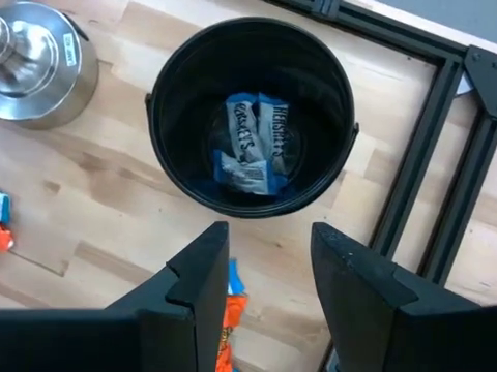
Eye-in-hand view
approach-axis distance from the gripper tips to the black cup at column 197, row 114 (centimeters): 24
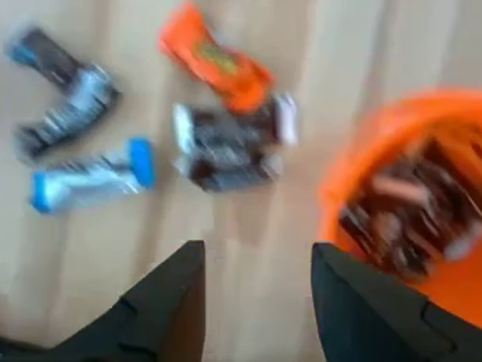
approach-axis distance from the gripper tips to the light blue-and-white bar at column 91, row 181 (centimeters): 19
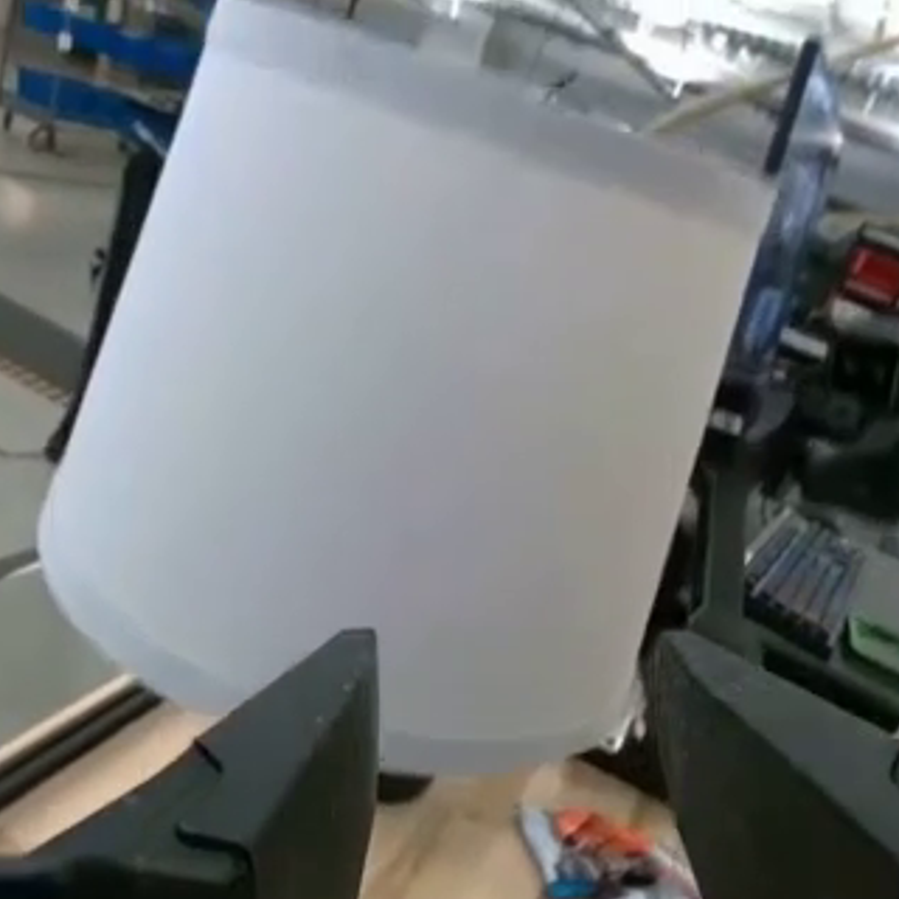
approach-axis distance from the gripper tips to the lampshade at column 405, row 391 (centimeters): 16
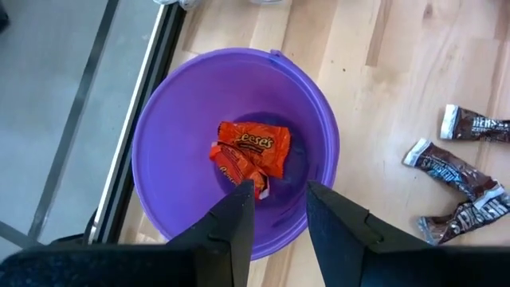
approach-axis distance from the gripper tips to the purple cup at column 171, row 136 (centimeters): 11
